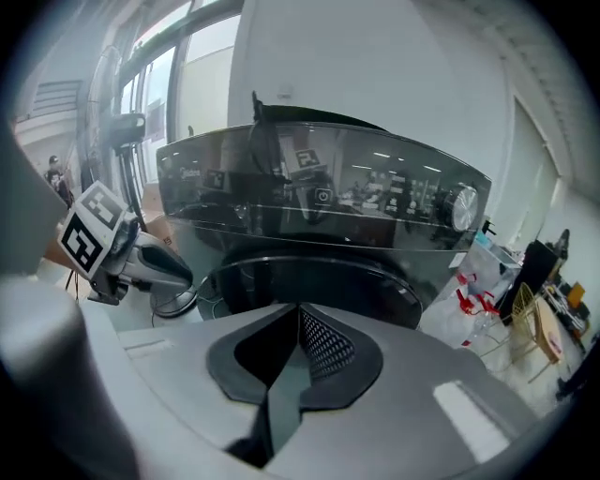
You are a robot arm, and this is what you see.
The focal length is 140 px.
<question>Work out how far point [294, 183] is from the camera's viewpoint. Tell me briefly.</question>
<answer>The depth of point [294, 183] is 14.2 centimetres.</answer>
<question>what is distance between point [348, 172] and point [414, 197]
Tell me briefly.</question>
<answer>Point [348, 172] and point [414, 197] are 8.5 centimetres apart.</answer>
<question>What's the depth to point [414, 197]? Tell me briefly.</question>
<answer>The camera is separated from point [414, 197] by 13.3 centimetres.</answer>
<question>How far is point [349, 241] from where the picture was taken? Tell me briefly.</question>
<answer>The image puts point [349, 241] at a depth of 16.5 centimetres.</answer>
<question>camera to point [366, 230] longer than camera to point [348, 172]? (yes/no)</question>
<answer>Yes</answer>
<question>Where along the depth axis is point [289, 134], counting from the camera? Tell me briefly.</question>
<answer>Point [289, 134] is at a depth of 12.1 centimetres.</answer>
<question>What's the depth to point [252, 160]? Tell me briefly.</question>
<answer>Looking through the camera, point [252, 160] is about 13.7 centimetres away.</answer>
